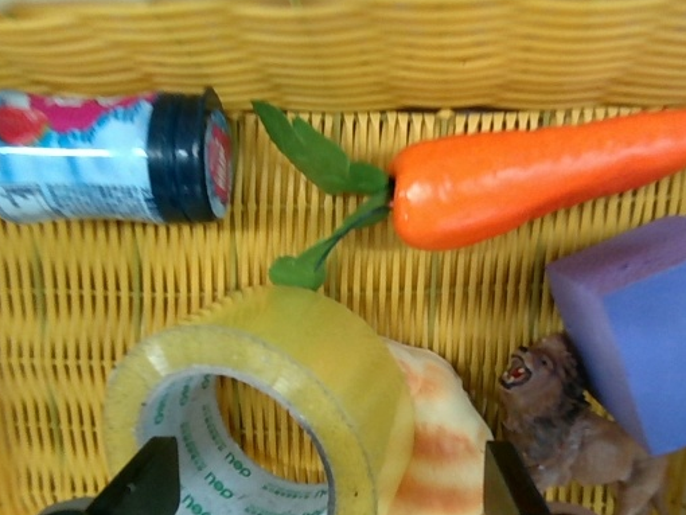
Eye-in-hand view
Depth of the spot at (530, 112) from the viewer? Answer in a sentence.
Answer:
Relative to the camera, the spot at (530, 112) sits at a depth of 0.214 meters.
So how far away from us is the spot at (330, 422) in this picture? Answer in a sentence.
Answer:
The spot at (330, 422) is at a depth of 0.164 meters.
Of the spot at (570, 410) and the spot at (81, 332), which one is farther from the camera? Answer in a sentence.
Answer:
Comparing how far the spot at (81, 332) and the spot at (570, 410) are from the camera, the farther is the spot at (81, 332).
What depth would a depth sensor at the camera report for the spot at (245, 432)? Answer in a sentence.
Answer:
From where the picture was taken, the spot at (245, 432) is about 0.252 meters away.
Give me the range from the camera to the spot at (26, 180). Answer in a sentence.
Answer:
Relative to the camera, the spot at (26, 180) sits at a depth of 0.181 meters.
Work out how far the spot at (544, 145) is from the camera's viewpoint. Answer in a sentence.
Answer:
The scene depth at the spot at (544, 145) is 0.188 meters.
